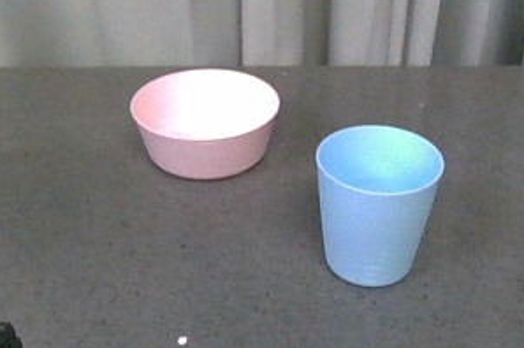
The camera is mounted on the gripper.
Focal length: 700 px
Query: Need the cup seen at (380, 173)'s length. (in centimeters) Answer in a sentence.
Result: The length of the cup seen at (380, 173) is about 10.6 centimetres.
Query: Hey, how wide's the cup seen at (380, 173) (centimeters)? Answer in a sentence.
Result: The real-world width of the cup seen at (380, 173) is close to 6.7 centimetres.
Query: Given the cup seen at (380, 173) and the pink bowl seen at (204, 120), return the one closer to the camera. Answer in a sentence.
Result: When the cup seen at (380, 173) and the pink bowl seen at (204, 120) are compared by distance to the camera, the closer is the cup.
